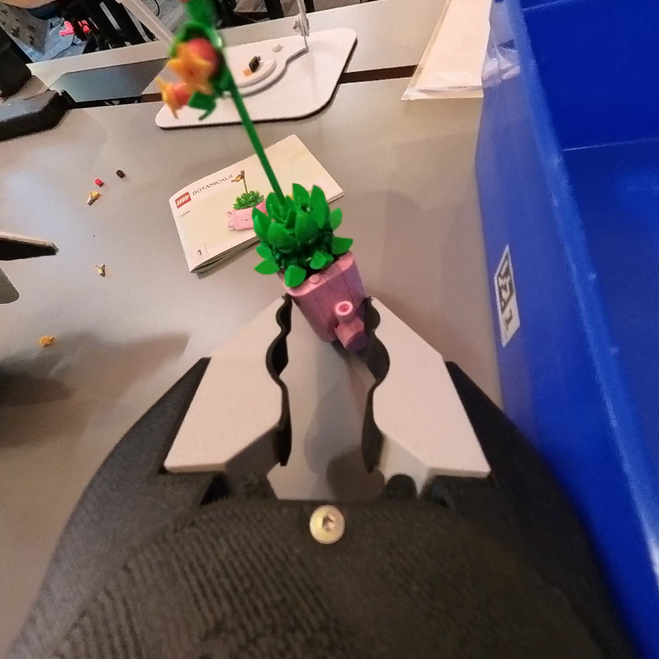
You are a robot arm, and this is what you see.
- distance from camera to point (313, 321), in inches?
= 5.8
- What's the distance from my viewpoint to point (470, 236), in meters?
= 0.186
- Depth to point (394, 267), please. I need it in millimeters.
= 190
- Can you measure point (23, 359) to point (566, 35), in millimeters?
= 415
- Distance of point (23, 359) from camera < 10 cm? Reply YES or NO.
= NO
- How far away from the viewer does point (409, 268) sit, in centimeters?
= 18.7
